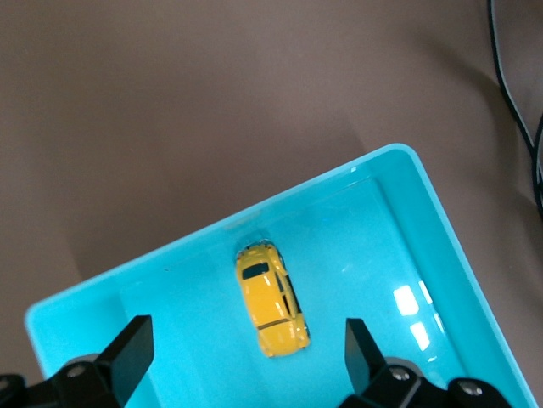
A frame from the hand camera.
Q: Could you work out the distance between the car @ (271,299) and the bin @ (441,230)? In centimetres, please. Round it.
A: 15
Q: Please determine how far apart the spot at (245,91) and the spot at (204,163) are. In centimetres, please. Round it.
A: 9
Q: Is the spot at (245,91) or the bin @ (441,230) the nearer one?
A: bin @ (441,230)
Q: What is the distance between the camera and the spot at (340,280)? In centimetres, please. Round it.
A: 32
